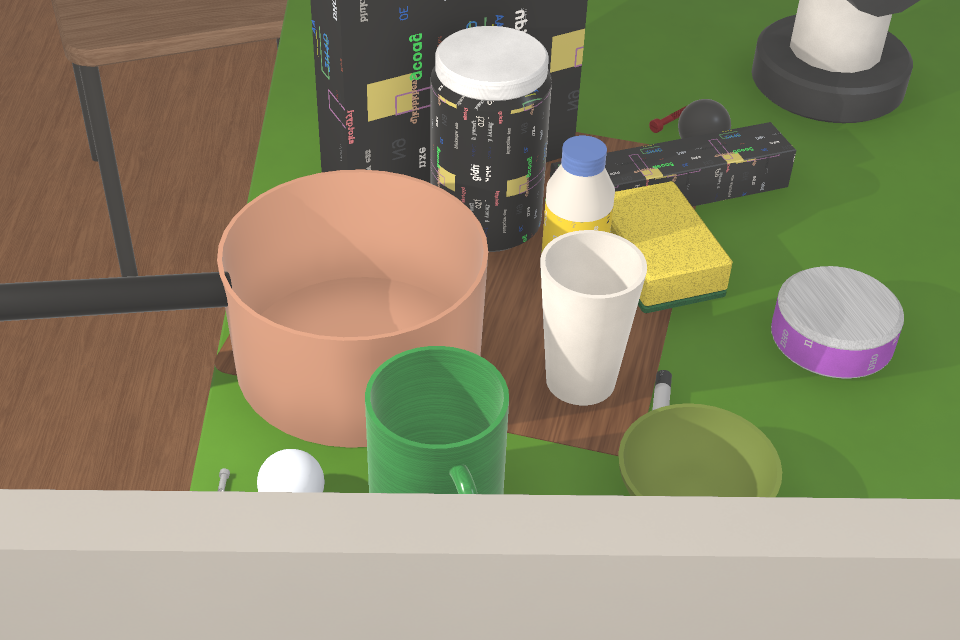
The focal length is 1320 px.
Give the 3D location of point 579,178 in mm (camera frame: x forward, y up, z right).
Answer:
(893, 96, 67)

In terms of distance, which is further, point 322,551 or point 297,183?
point 297,183

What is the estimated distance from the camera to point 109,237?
2379 millimetres

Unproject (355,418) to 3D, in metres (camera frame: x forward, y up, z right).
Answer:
(0.817, -0.061, -0.077)

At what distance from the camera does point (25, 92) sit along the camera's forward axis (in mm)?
2721

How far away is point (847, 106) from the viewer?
1111mm

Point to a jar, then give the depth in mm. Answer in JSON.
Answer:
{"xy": [492, 128], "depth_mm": 903}

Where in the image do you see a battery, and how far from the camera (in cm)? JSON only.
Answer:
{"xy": [662, 389], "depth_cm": 86.7}

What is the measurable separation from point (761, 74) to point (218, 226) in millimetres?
1457

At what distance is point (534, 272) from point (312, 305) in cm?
16.5

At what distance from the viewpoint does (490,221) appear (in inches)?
37.66

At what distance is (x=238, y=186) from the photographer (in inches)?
98.54

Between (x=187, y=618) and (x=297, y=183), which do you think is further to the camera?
(x=297, y=183)

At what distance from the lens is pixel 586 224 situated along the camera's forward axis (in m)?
0.908

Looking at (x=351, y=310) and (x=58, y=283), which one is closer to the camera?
(x=58, y=283)

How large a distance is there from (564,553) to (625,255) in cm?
51.1

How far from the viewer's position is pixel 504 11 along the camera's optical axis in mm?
954

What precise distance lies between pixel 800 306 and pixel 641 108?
0.306 meters

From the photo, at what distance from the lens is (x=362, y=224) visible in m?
0.922
